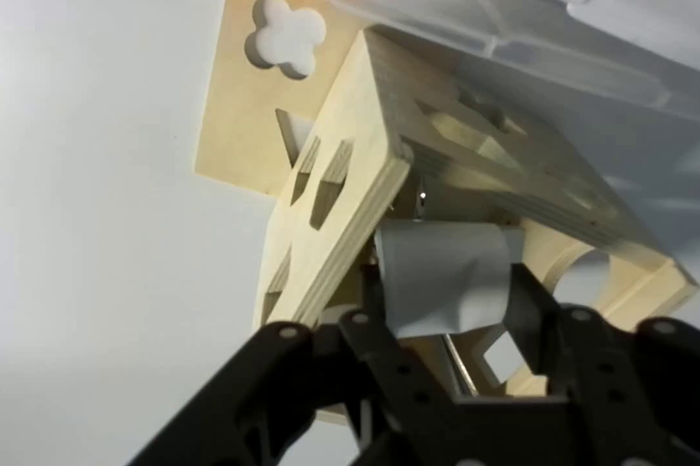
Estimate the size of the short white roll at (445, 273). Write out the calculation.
Actual span ≈ 4.2 cm
Edge pixels: (382, 279), (509, 269)
Span in the image = √((509 - 382)² + (279 - 269)²) = 127 px
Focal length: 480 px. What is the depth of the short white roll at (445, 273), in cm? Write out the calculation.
Distance = focal length · actual span / span in the image = 480 · 4.2 / 127 = 15.9 cm
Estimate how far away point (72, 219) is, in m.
0.294
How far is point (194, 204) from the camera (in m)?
0.290
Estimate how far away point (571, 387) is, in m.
0.099
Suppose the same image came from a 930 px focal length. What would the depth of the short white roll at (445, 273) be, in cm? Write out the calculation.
Distance = focal length · actual span / span in the image = 930 · 4.2 / 127 = 30.8 cm
